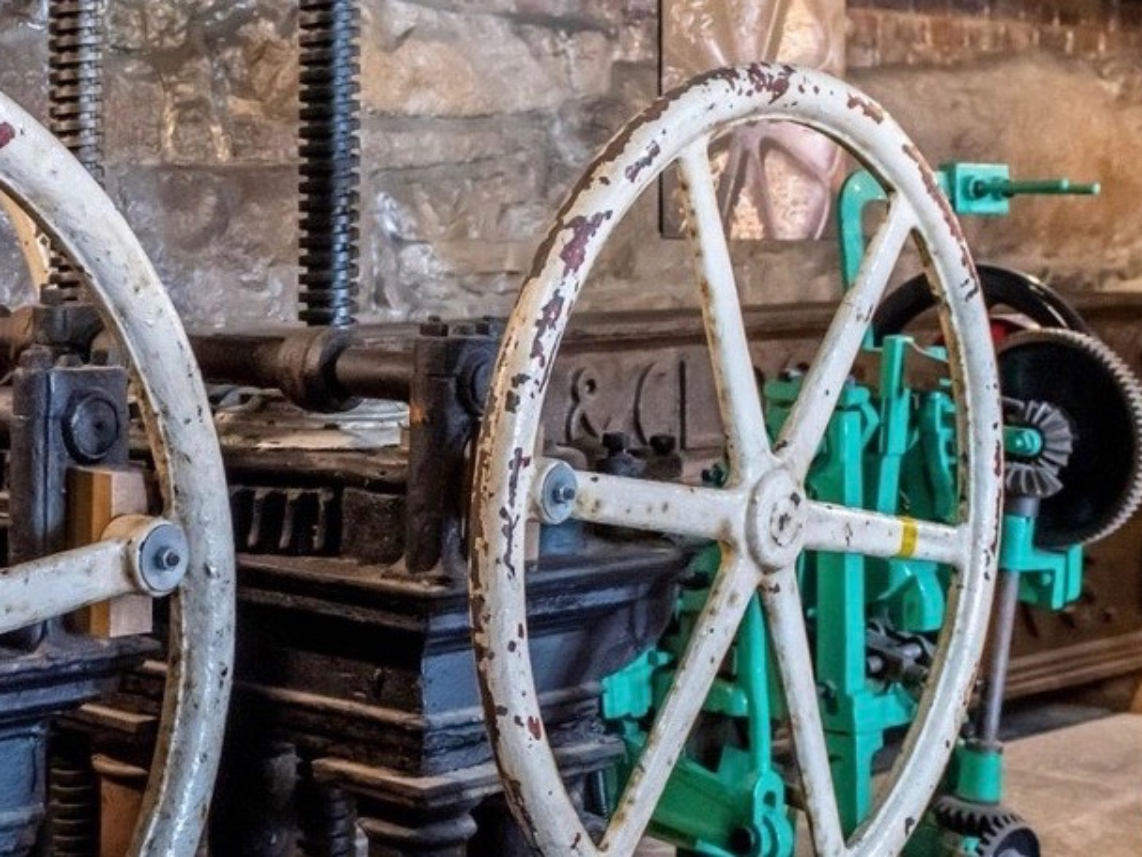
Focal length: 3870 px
Q1. distance camera the metal gear @ (1094, 429)
Roughly is fine. Don't use digits.
A1. three hundred eighty-three centimetres

